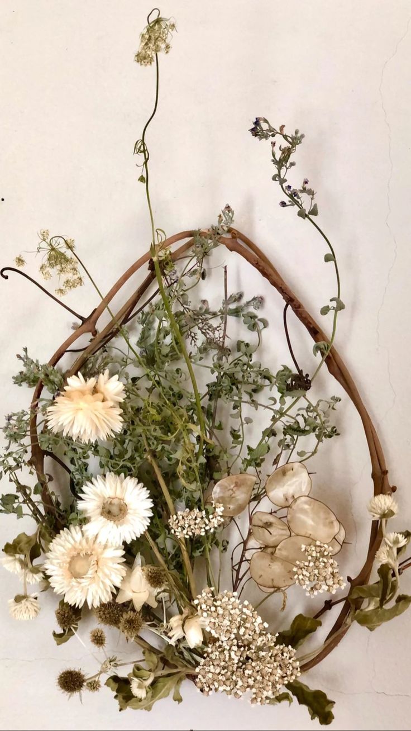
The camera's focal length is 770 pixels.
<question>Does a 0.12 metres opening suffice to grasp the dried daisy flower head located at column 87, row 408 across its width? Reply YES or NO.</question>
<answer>YES</answer>
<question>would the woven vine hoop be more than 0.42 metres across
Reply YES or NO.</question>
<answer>NO</answer>
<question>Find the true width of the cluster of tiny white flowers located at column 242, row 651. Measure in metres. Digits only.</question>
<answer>0.055</answer>
